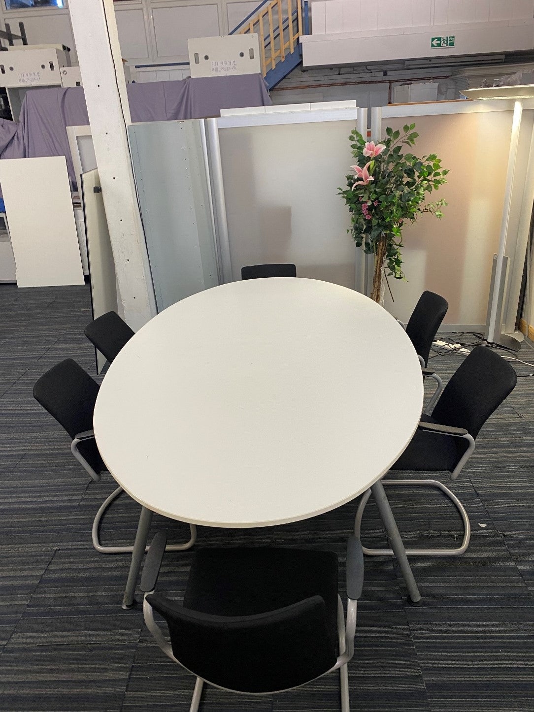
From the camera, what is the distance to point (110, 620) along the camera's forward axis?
6.55 feet

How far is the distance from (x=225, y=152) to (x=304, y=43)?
159 inches

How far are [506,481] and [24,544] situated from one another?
2.40m

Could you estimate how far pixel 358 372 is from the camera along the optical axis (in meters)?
2.01

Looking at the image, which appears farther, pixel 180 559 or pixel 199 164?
pixel 199 164

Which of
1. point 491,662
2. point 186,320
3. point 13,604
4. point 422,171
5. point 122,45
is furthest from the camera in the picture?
point 122,45

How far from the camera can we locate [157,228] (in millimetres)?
4004

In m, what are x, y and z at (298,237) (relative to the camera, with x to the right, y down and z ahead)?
(0.26, -0.98, 4.16)

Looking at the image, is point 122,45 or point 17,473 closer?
point 17,473

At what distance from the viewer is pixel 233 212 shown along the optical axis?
13.5 ft

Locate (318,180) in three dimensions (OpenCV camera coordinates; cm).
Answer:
(41, -138, 398)

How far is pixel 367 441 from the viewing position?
5.21 ft

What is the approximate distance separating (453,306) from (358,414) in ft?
9.27

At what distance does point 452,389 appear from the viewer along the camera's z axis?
2225 mm

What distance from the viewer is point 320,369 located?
2049mm

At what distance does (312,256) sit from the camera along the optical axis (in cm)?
421

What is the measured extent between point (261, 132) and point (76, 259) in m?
2.52

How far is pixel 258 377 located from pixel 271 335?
0.46 metres

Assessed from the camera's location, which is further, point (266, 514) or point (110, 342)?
point (110, 342)

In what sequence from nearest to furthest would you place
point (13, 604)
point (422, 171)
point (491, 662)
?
point (491, 662) < point (13, 604) < point (422, 171)

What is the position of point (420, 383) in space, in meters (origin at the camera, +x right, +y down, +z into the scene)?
(0.58, 0.10, 1.92)

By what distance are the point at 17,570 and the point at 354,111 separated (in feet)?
11.8

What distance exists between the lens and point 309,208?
4074 mm
